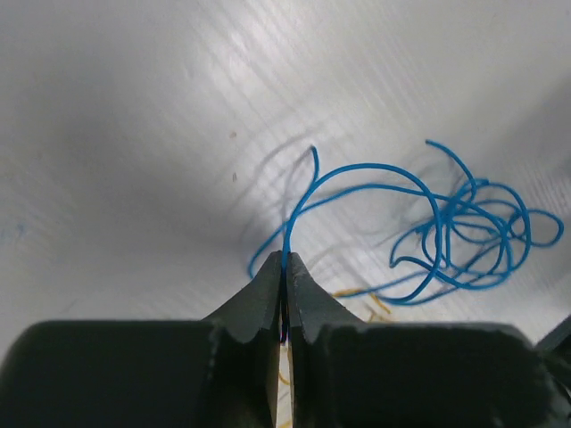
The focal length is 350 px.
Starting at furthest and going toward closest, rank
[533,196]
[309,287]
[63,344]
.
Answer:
[533,196], [309,287], [63,344]

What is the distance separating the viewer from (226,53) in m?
0.120

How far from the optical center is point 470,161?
0.173 metres

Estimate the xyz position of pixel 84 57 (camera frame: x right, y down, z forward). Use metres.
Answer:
(-0.063, -0.050, 0.108)

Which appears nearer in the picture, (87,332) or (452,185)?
(87,332)

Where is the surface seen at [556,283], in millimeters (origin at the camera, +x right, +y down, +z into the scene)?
(186, 45, 241)

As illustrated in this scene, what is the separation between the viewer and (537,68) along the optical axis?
163 millimetres

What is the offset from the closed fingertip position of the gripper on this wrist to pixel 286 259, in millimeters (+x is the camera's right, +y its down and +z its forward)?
(1, -2, -16)

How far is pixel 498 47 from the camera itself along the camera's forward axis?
15.2cm

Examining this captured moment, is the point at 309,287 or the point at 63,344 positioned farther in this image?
the point at 309,287

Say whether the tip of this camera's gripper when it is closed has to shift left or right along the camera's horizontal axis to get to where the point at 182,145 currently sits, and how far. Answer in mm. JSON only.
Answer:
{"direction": "left", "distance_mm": 37}

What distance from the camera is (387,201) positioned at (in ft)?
0.547

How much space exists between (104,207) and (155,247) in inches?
0.96

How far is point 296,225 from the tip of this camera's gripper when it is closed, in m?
0.017

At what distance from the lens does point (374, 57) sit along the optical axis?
0.448ft

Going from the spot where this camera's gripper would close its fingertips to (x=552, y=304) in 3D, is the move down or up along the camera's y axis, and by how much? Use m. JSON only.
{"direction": "down", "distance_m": 0.044}

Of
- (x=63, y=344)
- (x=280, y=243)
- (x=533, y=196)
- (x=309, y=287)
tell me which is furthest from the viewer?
(x=533, y=196)

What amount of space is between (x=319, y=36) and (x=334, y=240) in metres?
0.087

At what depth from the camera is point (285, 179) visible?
146 mm

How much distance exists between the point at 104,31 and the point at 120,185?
50 mm

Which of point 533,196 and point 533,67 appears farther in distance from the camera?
point 533,196

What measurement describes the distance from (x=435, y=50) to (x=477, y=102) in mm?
35

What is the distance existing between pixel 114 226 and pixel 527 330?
28.1cm

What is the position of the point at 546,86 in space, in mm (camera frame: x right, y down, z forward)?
(126, -65, 169)

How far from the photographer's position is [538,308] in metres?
0.246

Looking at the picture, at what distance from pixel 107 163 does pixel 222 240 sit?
0.172ft

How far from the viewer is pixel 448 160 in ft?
0.553
